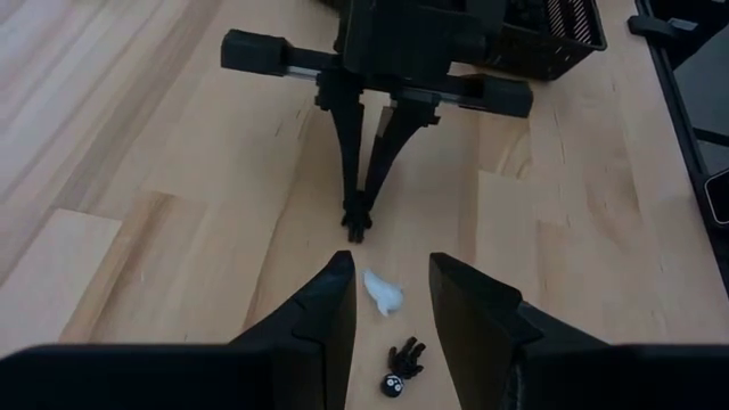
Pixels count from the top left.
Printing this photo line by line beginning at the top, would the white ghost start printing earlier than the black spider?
yes
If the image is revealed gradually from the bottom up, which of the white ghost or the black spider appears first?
the black spider
